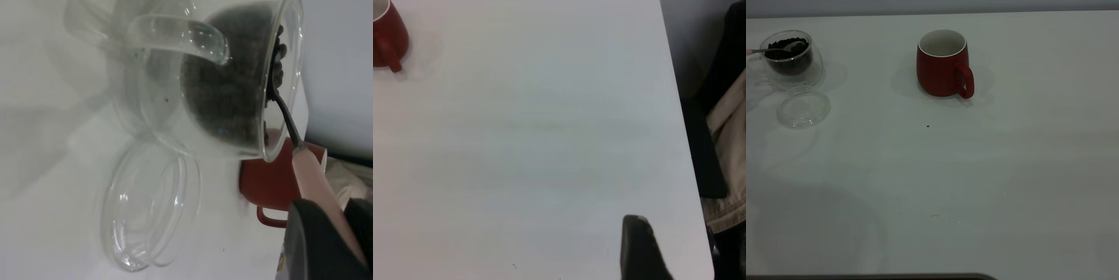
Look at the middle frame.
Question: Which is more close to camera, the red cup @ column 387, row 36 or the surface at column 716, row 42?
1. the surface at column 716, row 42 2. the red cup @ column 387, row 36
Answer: 2

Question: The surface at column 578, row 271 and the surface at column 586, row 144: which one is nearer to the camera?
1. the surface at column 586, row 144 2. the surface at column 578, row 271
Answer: 2

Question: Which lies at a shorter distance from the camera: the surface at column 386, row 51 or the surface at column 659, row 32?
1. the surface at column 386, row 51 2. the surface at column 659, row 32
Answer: 1

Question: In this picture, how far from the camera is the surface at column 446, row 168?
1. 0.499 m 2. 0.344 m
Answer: 1

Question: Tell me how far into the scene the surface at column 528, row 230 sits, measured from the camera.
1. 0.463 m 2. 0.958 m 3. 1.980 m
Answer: 1

